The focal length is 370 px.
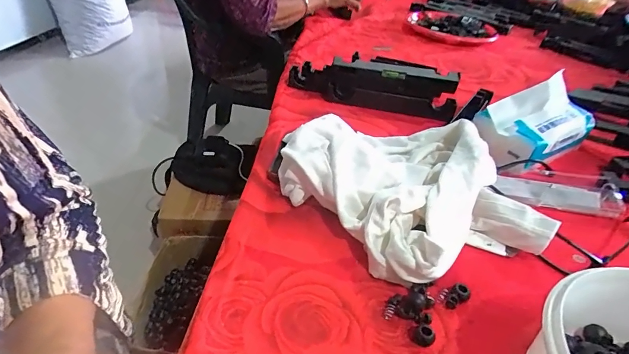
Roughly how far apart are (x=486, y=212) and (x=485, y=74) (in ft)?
1.490

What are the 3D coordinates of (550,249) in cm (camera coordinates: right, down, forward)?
(22.3, 6.8, 34.8)

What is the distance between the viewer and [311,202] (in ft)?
1.251

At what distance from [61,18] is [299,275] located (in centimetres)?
186.3

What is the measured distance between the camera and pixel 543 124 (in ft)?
1.478

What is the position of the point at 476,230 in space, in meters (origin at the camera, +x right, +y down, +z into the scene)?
(0.162, 0.053, 0.367)

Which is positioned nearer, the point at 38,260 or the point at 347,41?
the point at 38,260

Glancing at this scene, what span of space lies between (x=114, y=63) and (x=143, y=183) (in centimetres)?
97.7

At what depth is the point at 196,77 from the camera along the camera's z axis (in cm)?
101.5

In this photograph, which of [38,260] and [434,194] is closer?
[38,260]

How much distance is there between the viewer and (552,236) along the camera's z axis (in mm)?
330

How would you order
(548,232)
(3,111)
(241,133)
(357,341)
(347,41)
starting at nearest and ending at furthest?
(3,111)
(357,341)
(548,232)
(347,41)
(241,133)

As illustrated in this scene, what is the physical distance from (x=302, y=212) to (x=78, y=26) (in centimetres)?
177.1

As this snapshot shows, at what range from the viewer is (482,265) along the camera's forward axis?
0.342 m

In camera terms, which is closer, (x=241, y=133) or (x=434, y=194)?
(x=434, y=194)

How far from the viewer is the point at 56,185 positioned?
0.272 metres

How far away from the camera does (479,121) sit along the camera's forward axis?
1.558 feet

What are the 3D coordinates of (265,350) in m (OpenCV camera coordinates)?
(-0.035, 0.123, 0.262)

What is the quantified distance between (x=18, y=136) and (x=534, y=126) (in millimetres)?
505

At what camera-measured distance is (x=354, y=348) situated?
10.61 inches

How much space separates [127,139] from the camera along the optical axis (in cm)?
174.4

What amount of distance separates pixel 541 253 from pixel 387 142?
0.207 m

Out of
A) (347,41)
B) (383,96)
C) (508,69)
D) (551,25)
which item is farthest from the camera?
(551,25)
